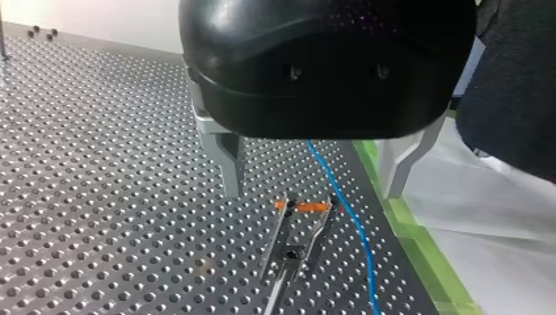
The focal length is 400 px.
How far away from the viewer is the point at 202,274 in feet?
1.186

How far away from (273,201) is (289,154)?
0.392 ft

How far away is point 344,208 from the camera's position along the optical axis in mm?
500

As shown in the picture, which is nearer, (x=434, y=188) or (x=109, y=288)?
(x=109, y=288)

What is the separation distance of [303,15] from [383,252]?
411mm

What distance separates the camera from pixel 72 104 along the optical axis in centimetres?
54.3

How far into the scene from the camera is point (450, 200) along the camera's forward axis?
0.598m

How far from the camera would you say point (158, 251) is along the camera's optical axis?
0.372 metres

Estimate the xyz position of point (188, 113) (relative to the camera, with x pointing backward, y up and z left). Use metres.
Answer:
(-0.606, 0.086, 0.143)

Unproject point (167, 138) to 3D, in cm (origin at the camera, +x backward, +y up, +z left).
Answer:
(-53.3, 4.2, 15.4)

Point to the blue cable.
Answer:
[352,215]

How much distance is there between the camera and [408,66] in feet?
0.261

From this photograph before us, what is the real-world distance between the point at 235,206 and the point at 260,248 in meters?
0.066

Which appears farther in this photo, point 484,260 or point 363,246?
point 484,260

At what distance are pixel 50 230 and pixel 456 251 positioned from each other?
44.2cm

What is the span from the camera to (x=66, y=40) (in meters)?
0.713

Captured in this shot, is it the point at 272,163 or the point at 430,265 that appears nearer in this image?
the point at 430,265

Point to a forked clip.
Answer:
(293, 256)

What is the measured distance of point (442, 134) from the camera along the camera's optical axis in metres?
0.824
